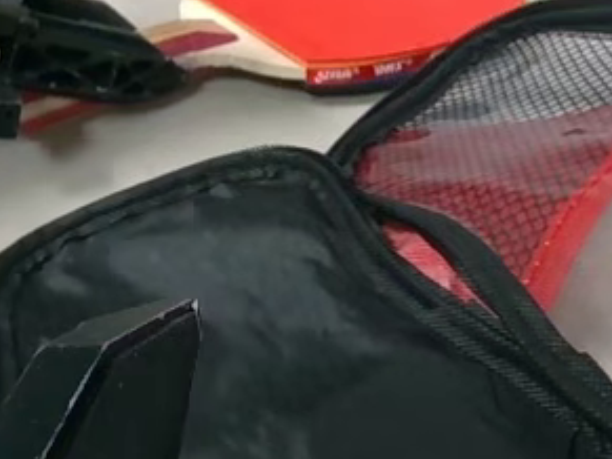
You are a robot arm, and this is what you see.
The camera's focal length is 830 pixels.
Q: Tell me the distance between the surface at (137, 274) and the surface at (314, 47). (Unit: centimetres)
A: 14.8 cm.
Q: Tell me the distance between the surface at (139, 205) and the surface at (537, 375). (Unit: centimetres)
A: 14.0 cm.
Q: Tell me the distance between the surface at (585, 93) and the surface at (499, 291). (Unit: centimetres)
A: 8.3 cm.
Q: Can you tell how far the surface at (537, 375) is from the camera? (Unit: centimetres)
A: 18.9 cm.
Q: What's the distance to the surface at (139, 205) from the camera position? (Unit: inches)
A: 10.6 in.
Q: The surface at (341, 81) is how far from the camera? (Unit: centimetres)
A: 33.7 cm.
